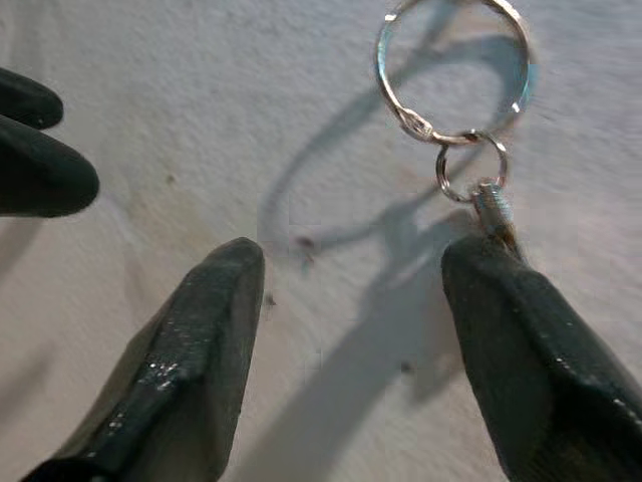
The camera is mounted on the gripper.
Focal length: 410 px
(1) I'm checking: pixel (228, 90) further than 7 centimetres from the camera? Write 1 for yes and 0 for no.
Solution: 1
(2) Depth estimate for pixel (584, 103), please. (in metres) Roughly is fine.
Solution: 0.10
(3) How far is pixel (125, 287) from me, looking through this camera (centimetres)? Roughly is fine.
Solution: 21
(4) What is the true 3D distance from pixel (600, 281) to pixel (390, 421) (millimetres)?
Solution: 80
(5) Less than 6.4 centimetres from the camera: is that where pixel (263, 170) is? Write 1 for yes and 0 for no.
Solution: 0
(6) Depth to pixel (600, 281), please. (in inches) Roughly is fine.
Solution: 4
